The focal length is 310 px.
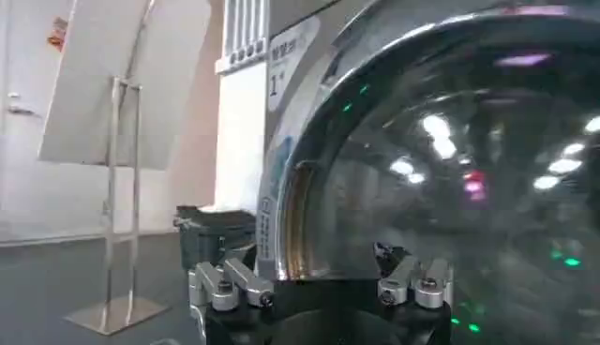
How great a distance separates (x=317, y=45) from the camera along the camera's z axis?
1.423ft

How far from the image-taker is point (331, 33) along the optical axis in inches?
16.28
